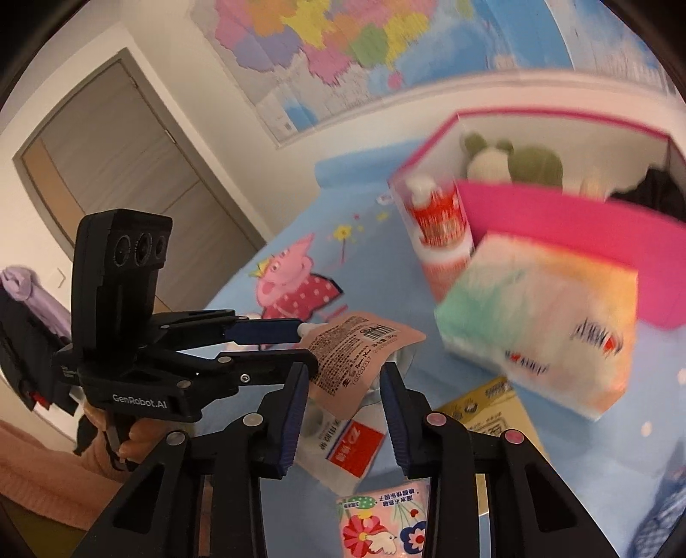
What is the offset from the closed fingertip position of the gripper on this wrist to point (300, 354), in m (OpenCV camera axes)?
(-0.025, -0.010, 0.005)

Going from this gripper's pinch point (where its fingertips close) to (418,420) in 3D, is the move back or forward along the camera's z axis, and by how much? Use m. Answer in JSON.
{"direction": "back", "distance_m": 0.051}

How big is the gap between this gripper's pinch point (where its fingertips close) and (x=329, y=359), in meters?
0.018

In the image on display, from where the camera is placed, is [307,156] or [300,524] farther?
[307,156]

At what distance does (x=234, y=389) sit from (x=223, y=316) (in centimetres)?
9.9

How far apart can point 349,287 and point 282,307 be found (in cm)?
9.7

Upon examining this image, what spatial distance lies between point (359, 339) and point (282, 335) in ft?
0.228

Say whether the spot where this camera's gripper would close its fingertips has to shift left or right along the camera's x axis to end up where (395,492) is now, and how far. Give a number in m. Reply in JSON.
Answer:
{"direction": "right", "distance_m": 0.026}

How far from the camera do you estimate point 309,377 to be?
0.138 meters

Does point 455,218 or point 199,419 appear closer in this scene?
point 199,419

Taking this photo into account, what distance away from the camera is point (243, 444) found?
65 millimetres

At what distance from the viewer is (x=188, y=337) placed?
6.68 inches

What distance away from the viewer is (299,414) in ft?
0.305

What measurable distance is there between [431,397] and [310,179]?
0.733 meters

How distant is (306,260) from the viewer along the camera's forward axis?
1.271 feet

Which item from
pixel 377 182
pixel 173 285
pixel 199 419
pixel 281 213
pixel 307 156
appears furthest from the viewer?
pixel 173 285

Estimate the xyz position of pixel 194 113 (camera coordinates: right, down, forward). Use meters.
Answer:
(-0.734, -0.915, 0.874)

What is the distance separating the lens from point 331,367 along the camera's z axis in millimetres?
139

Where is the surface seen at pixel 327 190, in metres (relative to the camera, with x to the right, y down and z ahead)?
(-0.042, -0.265, 0.586)

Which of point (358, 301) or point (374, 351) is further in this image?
point (358, 301)

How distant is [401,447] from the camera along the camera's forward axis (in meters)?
0.076

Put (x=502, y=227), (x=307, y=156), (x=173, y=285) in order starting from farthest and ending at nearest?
(x=173, y=285) > (x=307, y=156) > (x=502, y=227)

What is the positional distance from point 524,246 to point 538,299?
0.154ft

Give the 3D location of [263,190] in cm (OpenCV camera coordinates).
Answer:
(-36.3, -49.6, 106.0)

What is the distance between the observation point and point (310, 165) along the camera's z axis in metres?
0.673

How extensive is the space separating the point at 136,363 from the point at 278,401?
0.277ft

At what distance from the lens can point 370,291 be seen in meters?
0.277
